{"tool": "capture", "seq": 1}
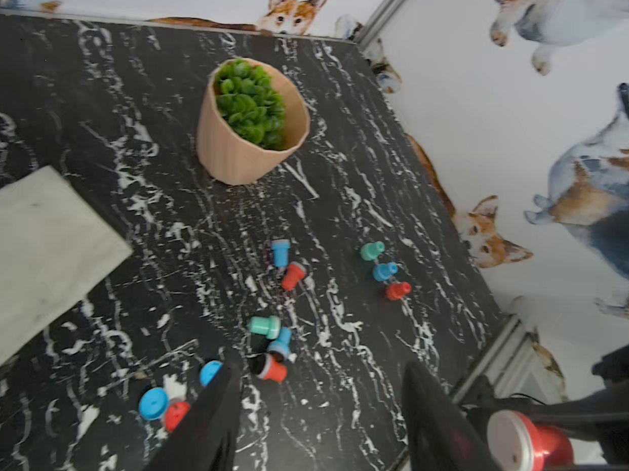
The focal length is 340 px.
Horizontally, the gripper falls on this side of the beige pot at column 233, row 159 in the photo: right
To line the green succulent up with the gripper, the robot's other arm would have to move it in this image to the right.
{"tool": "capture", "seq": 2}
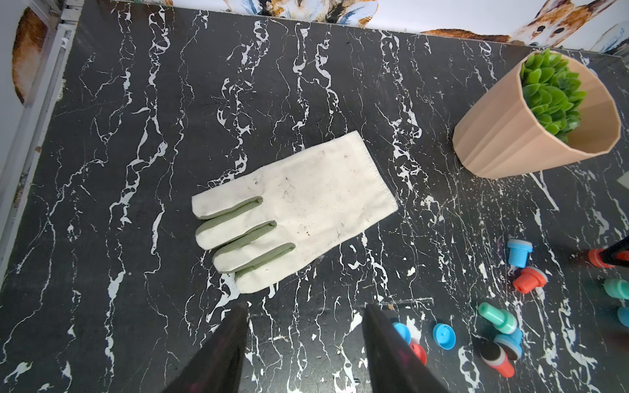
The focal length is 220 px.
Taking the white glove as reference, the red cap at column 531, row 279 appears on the right side in the photo.
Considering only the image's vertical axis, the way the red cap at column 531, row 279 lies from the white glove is down.
